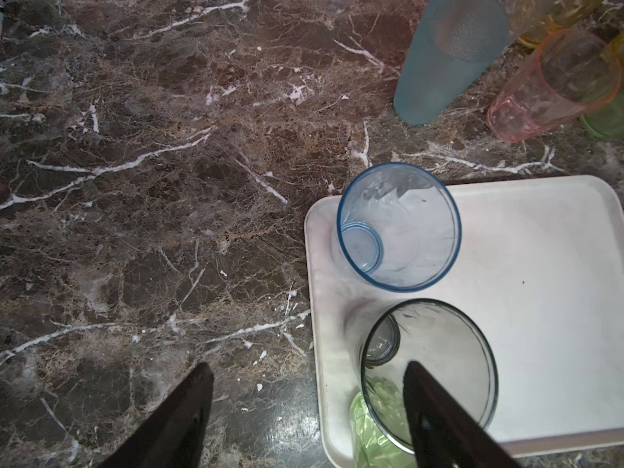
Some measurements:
How much further from the camera does the surface at column 53, row 327 appear to be than the surface at column 427, row 208? Answer: About 9.0 cm
What's the distance to the surface at column 369, row 86 from the camera position? Answer: About 35.5 cm
How far do you reckon the surface at column 131, row 104 is from the surface at column 511, row 446? Answer: About 58.0 cm
the surface at column 131, row 104 or the surface at column 511, row 446 nearer to camera Answer: The surface at column 511, row 446
What's the z-distance of the surface at column 323, row 129 from the camera? Answer: About 34.2 cm
Find the real distance, not the image one, between the surface at column 53, row 327 and the surface at column 427, row 208. Answer: About 40.4 cm
If you measured straight from the surface at column 278, row 104 to the surface at column 369, row 86 with a ruler, what would you get? Answer: About 12.6 cm
